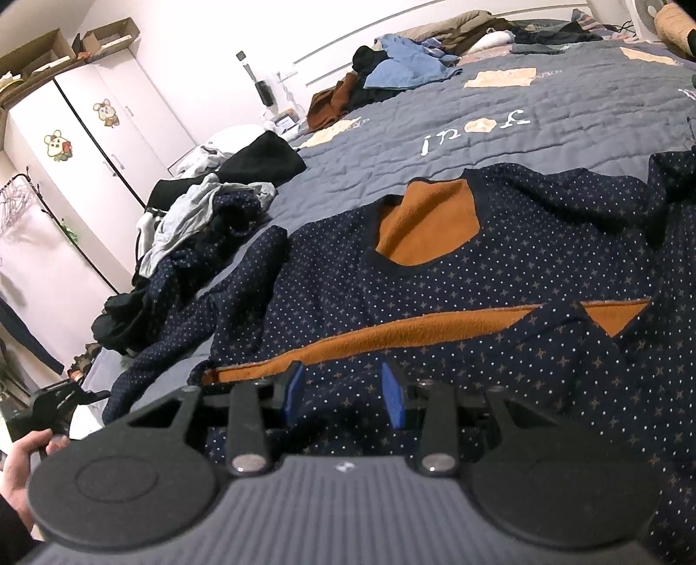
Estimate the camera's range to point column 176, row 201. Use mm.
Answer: 588 mm.
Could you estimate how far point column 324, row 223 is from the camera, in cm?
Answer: 39.6 cm.
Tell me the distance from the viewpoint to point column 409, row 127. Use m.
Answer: 0.576 m.
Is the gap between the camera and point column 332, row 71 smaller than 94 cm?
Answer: No.
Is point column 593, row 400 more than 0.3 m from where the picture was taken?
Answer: No.
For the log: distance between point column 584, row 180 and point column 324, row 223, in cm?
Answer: 29.8 cm.
